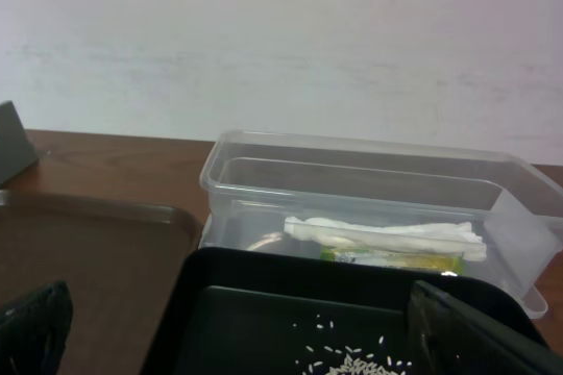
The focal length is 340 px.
Operator: How far do I shift left or right to line up with the black tray located at [249, 293]?
Robot: 1.4 cm to the right
Operator: If I'm looking through this camera, how far away is the black tray located at [249, 293]?
Robot: Roughly 31.6 cm
